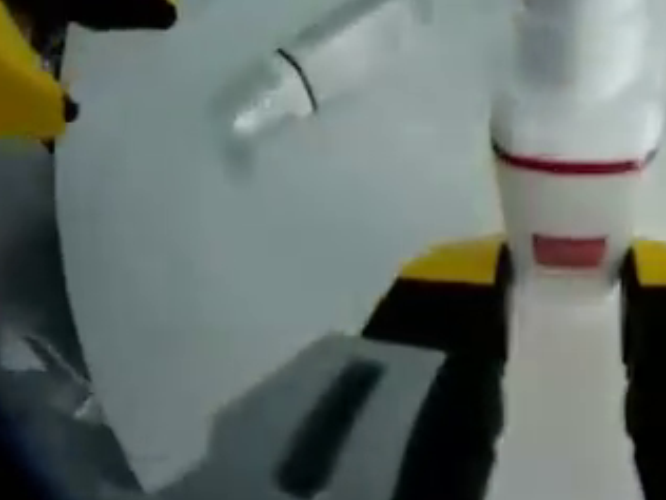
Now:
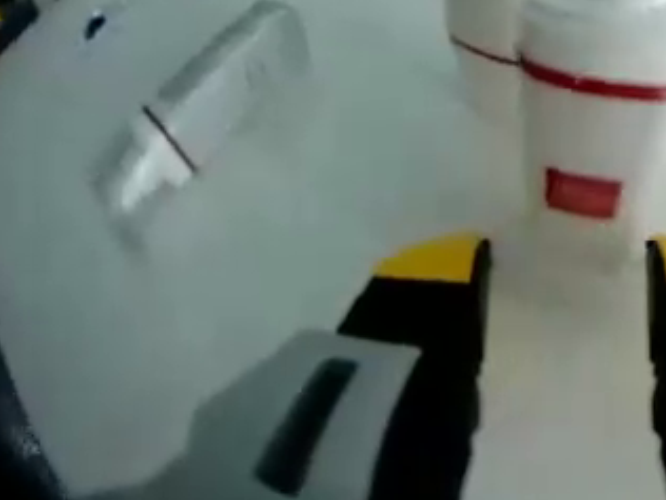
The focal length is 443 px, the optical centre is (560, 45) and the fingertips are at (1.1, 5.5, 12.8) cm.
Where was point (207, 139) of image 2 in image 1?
[334, 83]
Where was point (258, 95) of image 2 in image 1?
[384, 53]
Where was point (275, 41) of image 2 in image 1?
[408, 10]
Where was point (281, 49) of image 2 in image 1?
[412, 18]
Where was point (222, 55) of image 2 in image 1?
[356, 17]
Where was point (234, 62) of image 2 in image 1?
[369, 23]
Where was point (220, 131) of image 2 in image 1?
[347, 78]
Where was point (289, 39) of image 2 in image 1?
[420, 10]
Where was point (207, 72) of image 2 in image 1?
[342, 28]
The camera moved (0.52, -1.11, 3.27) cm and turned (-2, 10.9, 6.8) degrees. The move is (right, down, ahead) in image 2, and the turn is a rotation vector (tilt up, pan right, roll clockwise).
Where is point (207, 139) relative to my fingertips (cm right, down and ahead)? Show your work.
Same point in image 1: (334, 83)
Lens distortion: too large to triangulate
Depth ≈ 13.2 cm
Right of the camera ≈ -14.1 cm
Down from the camera ≈ 3.8 cm
From the fingertips = (right, down, depth) − fingertips = (-14.1, 3.8, 13.2) − (1.1, 5.5, 12.8) = (-15.2, -1.7, 0.4) cm
If I closed now, would that point be between the fingertips? no
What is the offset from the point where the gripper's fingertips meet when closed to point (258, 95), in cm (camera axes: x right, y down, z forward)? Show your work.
Same point in image 1: (384, 53)
Lens distortion: too large to triangulate
Depth ≈ 15.9 cm
Right of the camera ≈ -13.2 cm
Down from the camera ≈ 2.2 cm
From the fingertips = (right, down, depth) − fingertips = (-13.2, 2.2, 15.9) − (1.1, 5.5, 12.8) = (-14.3, -3.3, 3.1) cm
If I closed now, would that point be between the fingertips? no
